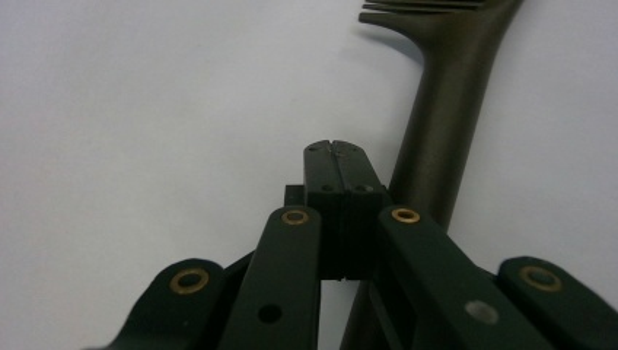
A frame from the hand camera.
Going straight from the utensil at pixel column 445, row 124 to pixel column 439, row 115 covers 0.003 meters.
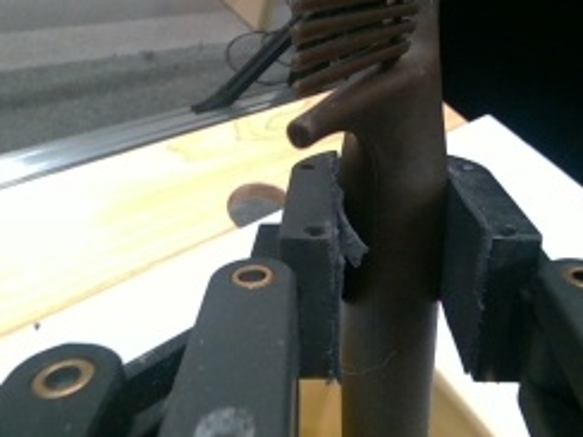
Going straight from pixel column 555, row 58 to the dark brown slotted utensil at pixel column 393, row 297 covers 1.128 meters.
